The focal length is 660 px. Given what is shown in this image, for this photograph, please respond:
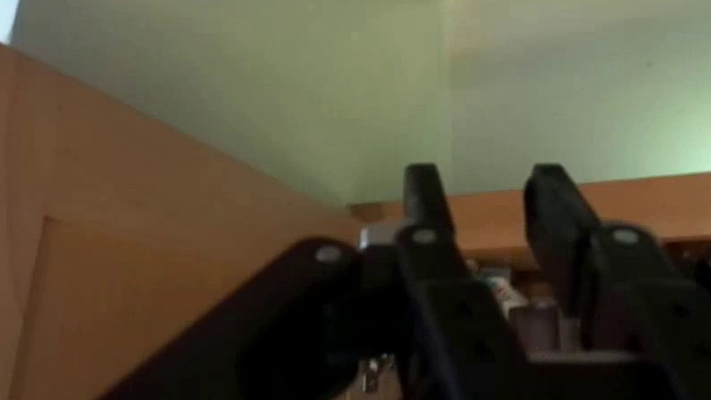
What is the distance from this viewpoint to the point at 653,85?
0.76 metres

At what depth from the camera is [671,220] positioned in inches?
16.76

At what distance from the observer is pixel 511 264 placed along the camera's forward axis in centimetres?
50.6

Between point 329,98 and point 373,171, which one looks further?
point 373,171

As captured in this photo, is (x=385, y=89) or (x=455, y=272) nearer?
(x=455, y=272)

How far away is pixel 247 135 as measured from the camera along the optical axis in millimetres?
400

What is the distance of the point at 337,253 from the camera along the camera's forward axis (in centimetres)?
12.1

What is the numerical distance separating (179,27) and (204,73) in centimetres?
2.8

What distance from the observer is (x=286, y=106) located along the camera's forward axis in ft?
1.47

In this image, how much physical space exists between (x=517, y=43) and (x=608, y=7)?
0.12 metres

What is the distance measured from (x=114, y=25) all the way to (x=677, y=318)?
11.05 inches

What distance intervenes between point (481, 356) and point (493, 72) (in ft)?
2.61

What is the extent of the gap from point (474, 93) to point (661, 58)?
225 millimetres

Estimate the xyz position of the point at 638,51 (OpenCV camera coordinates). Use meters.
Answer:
(0.342, -0.179, 0.778)

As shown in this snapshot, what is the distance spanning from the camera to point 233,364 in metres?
0.09

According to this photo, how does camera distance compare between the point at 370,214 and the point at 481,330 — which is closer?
the point at 481,330

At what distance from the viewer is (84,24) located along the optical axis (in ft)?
0.95

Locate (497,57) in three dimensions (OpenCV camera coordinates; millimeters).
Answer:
(186, -186, 846)

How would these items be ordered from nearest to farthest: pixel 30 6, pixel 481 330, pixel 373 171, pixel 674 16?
pixel 481 330 < pixel 30 6 < pixel 373 171 < pixel 674 16

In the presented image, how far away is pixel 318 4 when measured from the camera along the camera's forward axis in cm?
50.6

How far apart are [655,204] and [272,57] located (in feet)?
0.89

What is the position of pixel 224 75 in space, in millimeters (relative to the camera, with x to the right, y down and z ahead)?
(-76, -72, 382)

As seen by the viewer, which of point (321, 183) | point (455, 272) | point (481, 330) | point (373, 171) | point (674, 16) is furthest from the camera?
point (674, 16)
